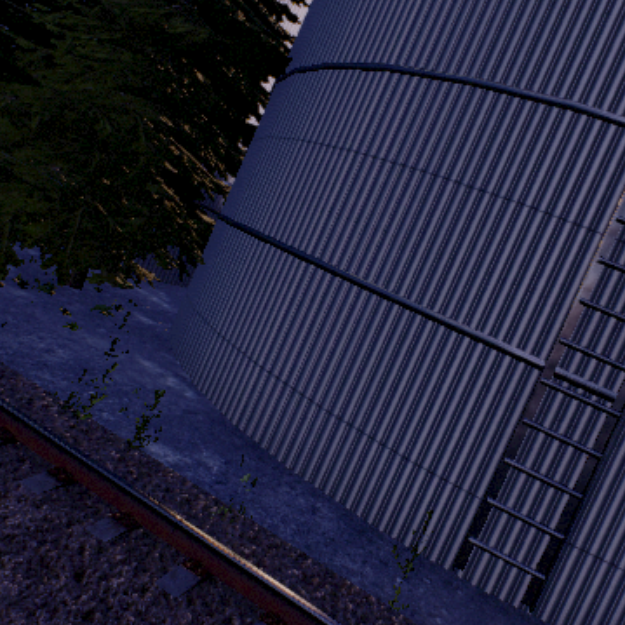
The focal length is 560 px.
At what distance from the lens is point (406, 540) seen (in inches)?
274

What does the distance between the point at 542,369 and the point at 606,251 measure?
1556mm

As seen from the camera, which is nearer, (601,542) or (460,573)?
(601,542)

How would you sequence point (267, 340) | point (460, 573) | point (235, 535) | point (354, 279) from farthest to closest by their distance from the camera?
point (267, 340) > point (354, 279) > point (460, 573) > point (235, 535)

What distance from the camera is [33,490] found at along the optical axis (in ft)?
16.7

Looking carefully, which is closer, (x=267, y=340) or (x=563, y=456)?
(x=563, y=456)

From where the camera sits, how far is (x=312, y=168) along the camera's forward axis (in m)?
9.09

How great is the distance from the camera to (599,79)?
20.9 feet

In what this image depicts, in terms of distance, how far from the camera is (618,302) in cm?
610

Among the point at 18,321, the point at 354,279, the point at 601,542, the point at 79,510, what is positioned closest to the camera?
the point at 79,510

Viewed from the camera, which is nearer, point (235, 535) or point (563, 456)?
point (235, 535)

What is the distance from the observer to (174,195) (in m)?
12.7

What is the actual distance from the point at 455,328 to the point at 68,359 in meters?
5.72

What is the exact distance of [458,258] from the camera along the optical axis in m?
7.03

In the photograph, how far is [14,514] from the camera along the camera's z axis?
471 centimetres

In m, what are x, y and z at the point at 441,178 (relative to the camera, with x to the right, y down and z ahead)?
(1.77, -1.81, 7.33)

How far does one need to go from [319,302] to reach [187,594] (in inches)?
180

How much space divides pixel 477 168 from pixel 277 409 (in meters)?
4.44

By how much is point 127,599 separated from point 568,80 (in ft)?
23.2

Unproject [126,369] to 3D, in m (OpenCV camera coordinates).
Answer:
(-2.84, 0.91, 9.45)

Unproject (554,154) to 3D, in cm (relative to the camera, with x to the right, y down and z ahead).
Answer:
(303, -198, 654)

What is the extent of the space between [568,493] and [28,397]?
20.3 ft

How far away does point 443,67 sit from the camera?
7635mm
